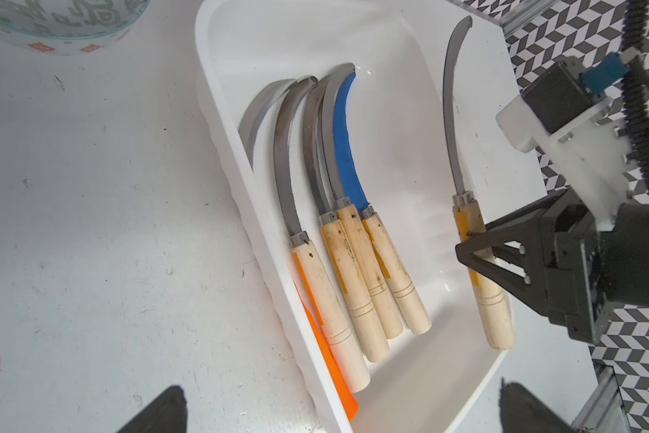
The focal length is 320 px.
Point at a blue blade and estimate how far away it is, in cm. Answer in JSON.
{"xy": [340, 128], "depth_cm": 34.5}
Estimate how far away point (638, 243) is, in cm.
17.3
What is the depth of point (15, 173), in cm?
19.3
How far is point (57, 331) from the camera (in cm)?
19.0
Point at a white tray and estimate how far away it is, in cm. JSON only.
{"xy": [268, 36], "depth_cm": 28.9}
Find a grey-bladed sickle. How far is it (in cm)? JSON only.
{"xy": [265, 99], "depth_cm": 30.7}
